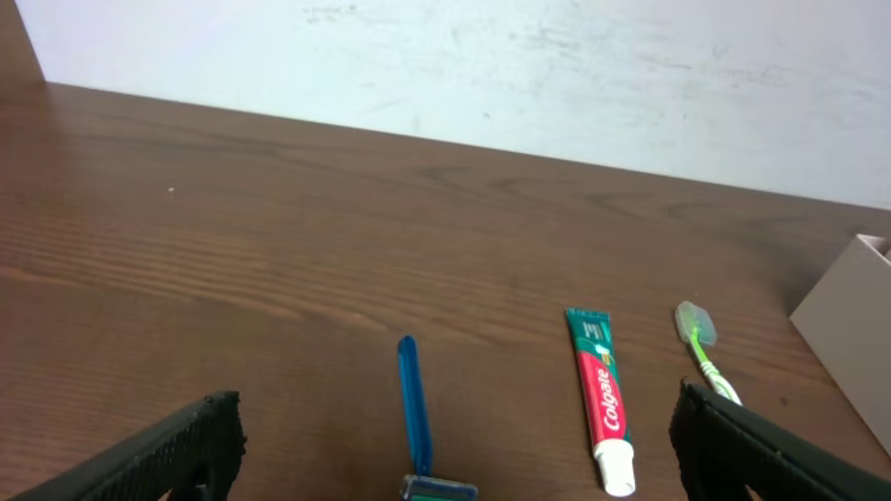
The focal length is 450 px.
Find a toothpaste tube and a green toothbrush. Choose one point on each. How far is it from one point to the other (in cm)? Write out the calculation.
Toothpaste tube: pixel (589, 322), depth ≈ 34.0 cm
Green toothbrush: pixel (694, 322), depth ≈ 35.3 cm
Gap in the image plane ≈ 8.7 cm
Depth gap = 35.3 - 34.0 = 1.3 cm
Distance = √(gap in the image plane² + depth gap²) = √(8.7² + 1.3²) = 8.8 cm
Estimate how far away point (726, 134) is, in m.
0.567
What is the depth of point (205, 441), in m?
0.084
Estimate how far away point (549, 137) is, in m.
0.583
